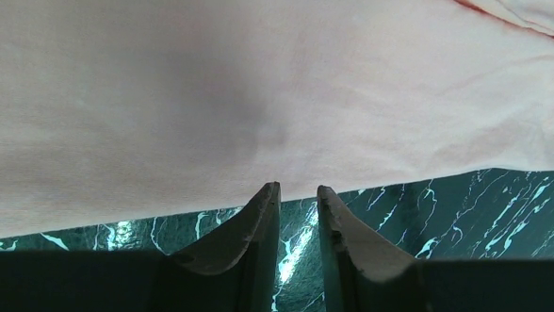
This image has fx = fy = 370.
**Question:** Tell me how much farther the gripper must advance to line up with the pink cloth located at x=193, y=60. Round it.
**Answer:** 3 centimeters.

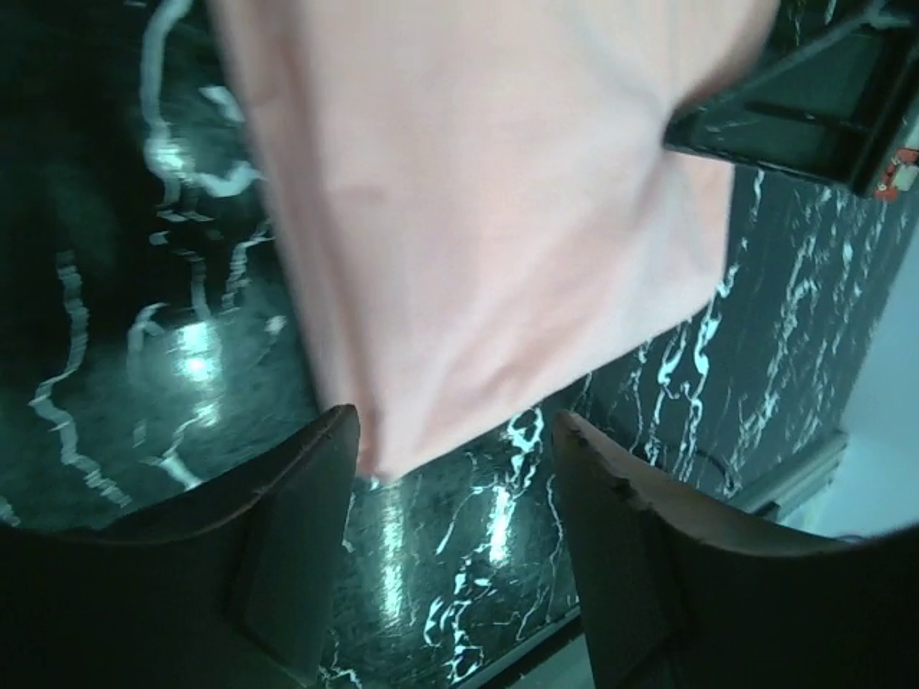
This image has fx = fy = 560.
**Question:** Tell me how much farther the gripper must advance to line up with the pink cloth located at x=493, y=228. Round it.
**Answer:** 9 centimeters.

